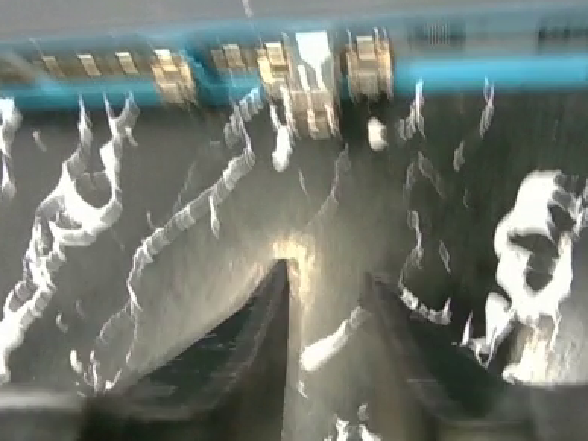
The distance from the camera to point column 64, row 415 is 3 cm.
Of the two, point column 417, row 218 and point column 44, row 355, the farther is point column 44, row 355.
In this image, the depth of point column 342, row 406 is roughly 19 cm.
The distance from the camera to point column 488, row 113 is 19 cm.
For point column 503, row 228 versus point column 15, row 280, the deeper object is point column 15, row 280.
